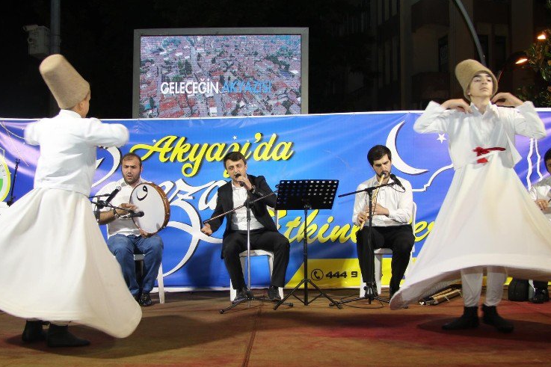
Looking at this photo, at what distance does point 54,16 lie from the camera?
38.6ft

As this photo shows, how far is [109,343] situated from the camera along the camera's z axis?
481 cm

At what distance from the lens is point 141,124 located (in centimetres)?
832

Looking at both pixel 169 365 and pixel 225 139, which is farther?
pixel 225 139

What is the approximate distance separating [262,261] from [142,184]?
1891 millimetres

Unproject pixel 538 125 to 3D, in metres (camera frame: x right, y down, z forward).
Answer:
(2.08, -0.46, 5.40)

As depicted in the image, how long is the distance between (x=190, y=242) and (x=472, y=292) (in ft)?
12.6

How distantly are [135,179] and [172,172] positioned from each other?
96cm

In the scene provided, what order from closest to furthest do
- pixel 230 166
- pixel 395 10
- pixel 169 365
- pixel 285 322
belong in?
pixel 169 365 → pixel 285 322 → pixel 230 166 → pixel 395 10

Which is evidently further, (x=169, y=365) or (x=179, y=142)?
(x=179, y=142)

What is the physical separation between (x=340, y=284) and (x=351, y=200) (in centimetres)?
102

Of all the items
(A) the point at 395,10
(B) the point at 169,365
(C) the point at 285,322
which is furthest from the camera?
(A) the point at 395,10

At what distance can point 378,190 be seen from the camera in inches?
295

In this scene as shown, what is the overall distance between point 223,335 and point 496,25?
25.0m

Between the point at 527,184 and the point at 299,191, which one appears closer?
the point at 299,191

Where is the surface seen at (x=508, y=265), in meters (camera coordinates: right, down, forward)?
(1.63, 0.58, 4.76)

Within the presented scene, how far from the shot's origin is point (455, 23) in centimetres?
2692

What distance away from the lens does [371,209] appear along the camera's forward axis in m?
7.08

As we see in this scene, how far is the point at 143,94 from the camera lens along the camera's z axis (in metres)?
9.87

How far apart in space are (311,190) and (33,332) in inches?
115

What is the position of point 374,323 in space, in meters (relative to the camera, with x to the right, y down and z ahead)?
(0.84, 1.19, 5.70)

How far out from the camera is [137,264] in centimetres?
745

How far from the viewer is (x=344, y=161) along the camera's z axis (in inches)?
324
